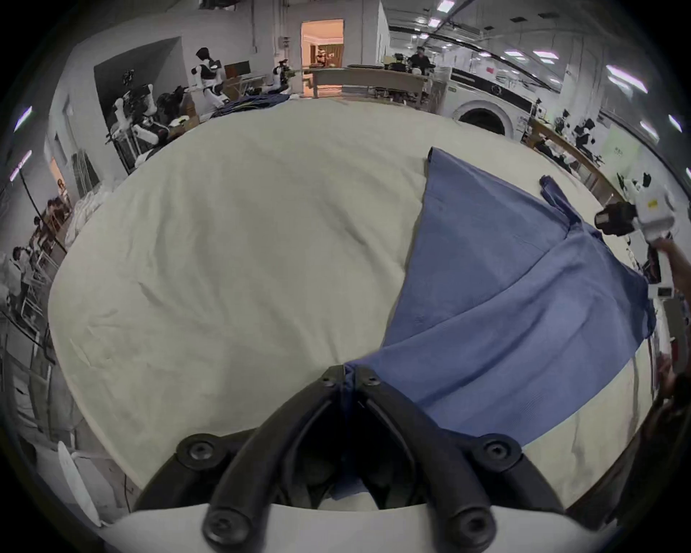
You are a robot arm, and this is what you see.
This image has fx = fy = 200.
Is pixel (395,395) or is pixel (356,133) the farther one from the camera? Reply in plain English.
Between pixel (356,133) and pixel (395,395), the one that lies farther from the camera is pixel (356,133).
camera to pixel (401,131) distance pls
Report lengths in meters. Reply in plain English.
Along the camera's viewing axis, pixel (401,131) is 0.36m out.
Tell me how far into the scene pixel (226,151) sits, measured from the camera. Report lengths in meters. Reply in plain English.
Looking through the camera, pixel (226,151) is about 0.29m away.
Camera-to-pixel (229,413) range? Report lengths in meters. Reply in plain English.
The range from the camera to pixel (229,413) is 0.10m.
Please determine whether pixel (435,134) is closer to the camera than pixel (266,405). Return a boolean.
False
